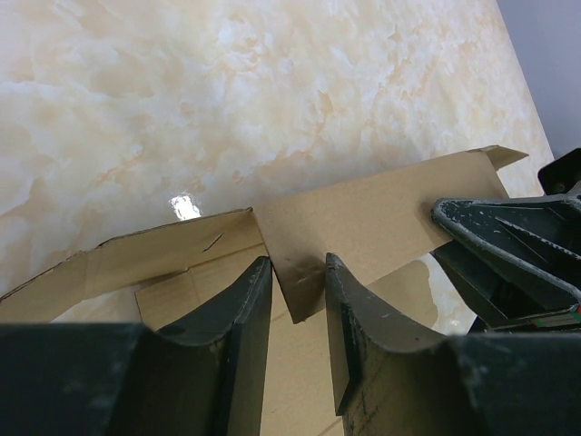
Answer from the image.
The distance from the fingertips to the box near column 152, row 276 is 94 mm.
